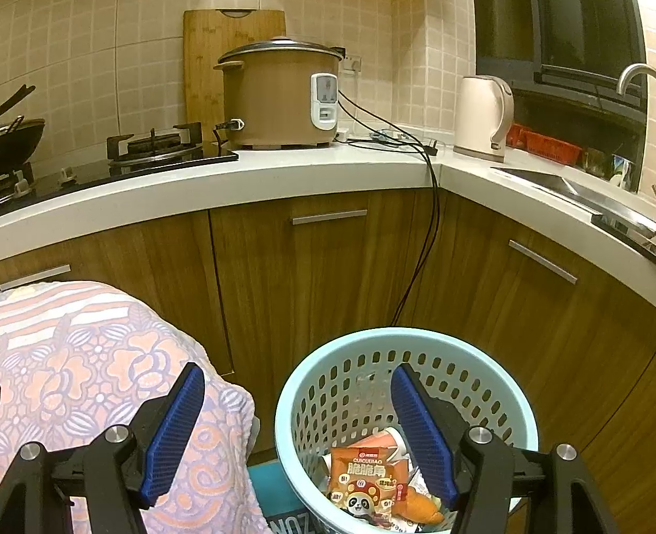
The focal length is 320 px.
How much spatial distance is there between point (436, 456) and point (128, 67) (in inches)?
41.53

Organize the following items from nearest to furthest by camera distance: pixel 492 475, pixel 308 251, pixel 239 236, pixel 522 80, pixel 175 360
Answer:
pixel 492 475
pixel 175 360
pixel 239 236
pixel 308 251
pixel 522 80

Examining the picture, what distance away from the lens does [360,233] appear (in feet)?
1.941

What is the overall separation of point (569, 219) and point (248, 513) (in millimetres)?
517

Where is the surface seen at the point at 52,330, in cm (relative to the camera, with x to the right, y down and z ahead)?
(-30.5, 6.5, 25.9)

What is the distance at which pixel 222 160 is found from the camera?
0.490 m

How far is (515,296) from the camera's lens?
0.500 m

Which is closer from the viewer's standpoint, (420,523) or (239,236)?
(420,523)

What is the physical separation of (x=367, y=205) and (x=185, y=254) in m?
0.318

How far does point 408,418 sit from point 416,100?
114.2cm

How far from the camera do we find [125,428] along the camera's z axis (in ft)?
0.210

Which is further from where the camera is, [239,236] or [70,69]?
[70,69]

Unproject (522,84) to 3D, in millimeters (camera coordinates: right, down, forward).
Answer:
(704, -660, 868)

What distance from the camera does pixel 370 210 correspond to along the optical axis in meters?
0.577

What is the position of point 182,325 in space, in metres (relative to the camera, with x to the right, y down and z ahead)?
(-0.246, 0.097, 0.505)

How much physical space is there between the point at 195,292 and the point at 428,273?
0.476 metres

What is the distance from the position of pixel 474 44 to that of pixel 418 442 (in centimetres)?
136.0

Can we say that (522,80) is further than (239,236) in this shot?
Yes

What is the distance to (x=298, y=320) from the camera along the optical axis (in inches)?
24.33

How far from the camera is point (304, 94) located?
1.878 ft

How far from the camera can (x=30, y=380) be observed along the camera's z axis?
0.645 ft

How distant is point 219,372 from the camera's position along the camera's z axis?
1.916ft

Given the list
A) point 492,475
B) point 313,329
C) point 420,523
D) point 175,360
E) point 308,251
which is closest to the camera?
point 492,475
